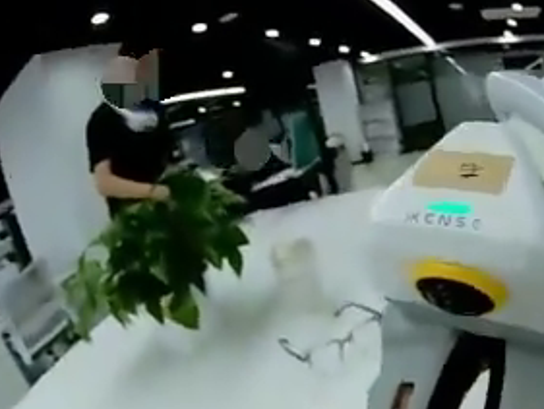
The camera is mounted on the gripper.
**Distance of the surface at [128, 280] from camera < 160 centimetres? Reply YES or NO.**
YES.

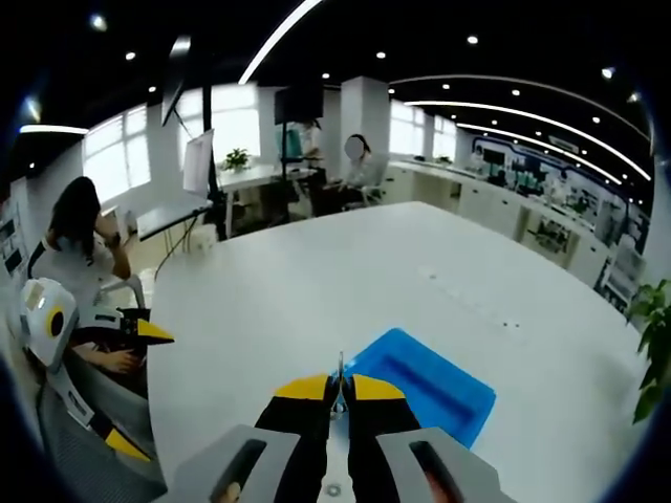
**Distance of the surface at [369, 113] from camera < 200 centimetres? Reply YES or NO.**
NO.

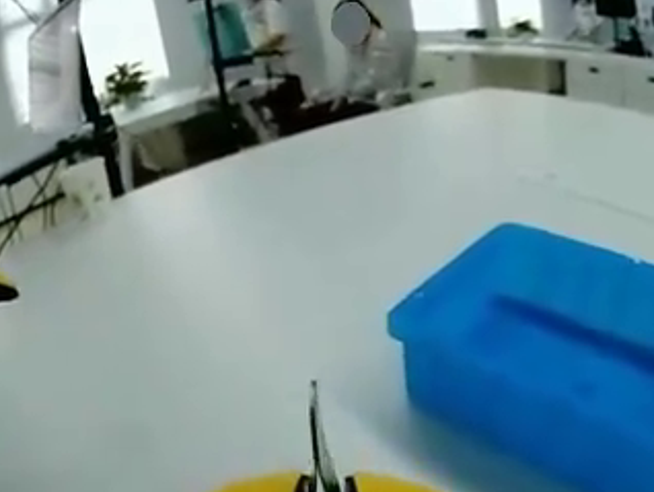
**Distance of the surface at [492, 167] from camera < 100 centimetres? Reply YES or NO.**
YES.

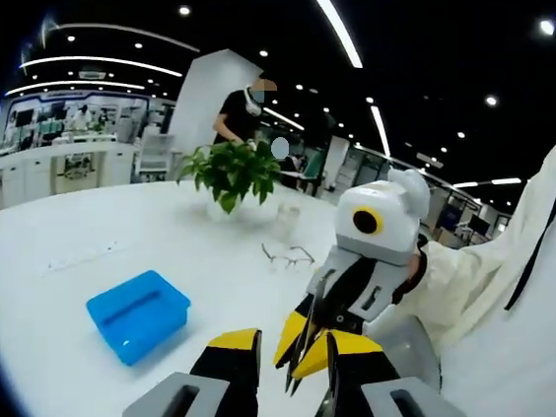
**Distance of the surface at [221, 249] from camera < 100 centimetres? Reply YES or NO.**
YES.

